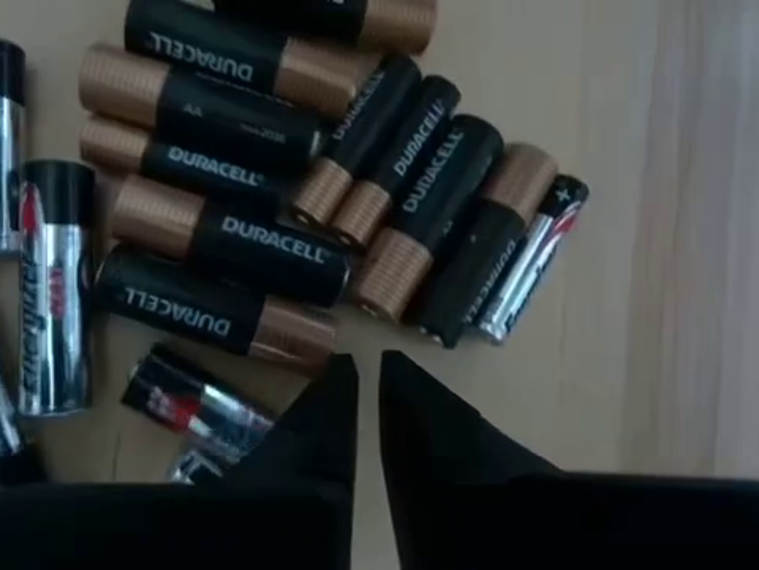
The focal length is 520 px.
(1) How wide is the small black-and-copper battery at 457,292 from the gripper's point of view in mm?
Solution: Maybe 11 mm.
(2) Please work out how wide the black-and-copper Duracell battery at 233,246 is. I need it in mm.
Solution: I'd estimate 14 mm.
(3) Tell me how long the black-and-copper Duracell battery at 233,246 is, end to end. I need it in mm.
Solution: close to 50 mm
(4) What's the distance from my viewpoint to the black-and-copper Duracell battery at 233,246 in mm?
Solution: Its depth is about 105 mm.
